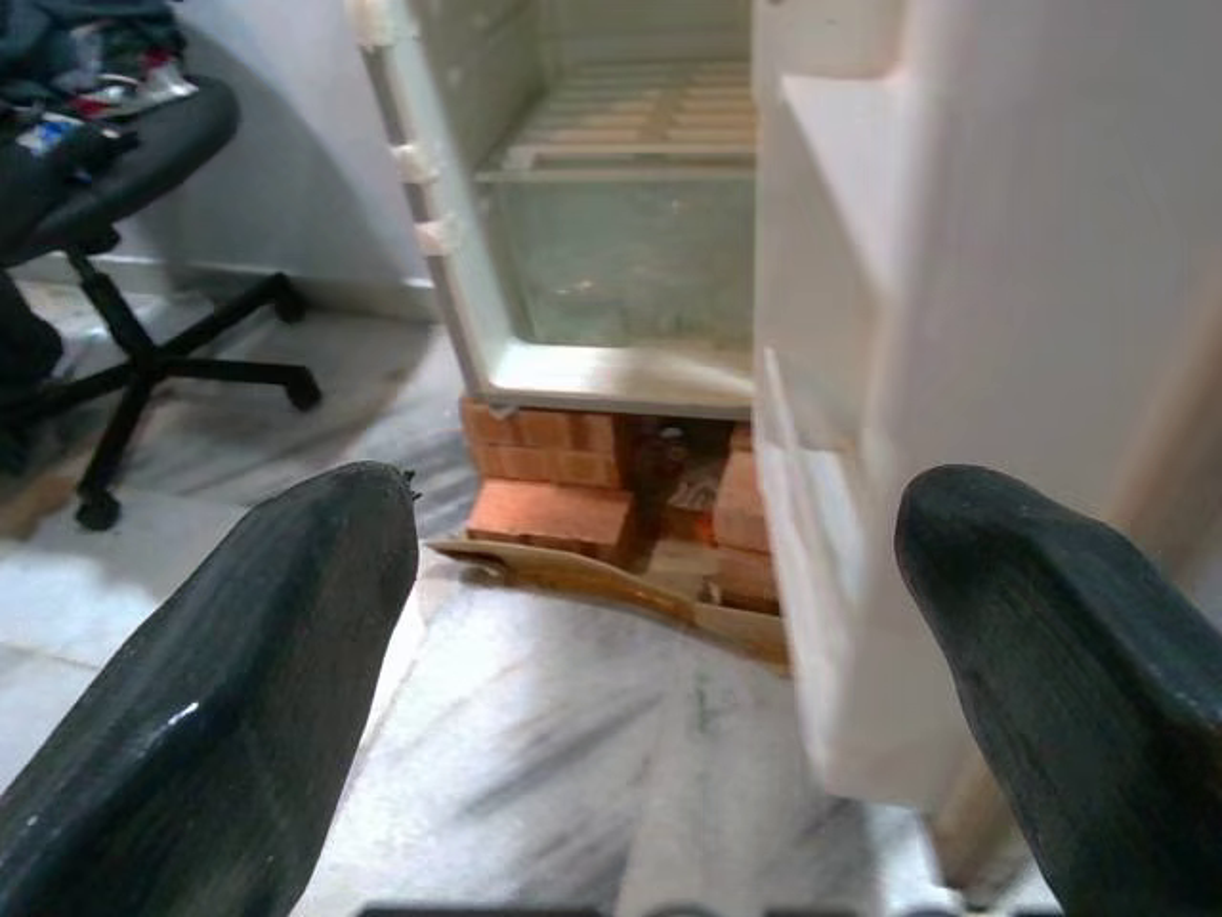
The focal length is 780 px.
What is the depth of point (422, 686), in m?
0.92
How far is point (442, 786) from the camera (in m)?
0.84
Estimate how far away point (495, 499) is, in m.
1.03
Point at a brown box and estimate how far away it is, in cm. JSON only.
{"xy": [583, 520], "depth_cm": 98.6}
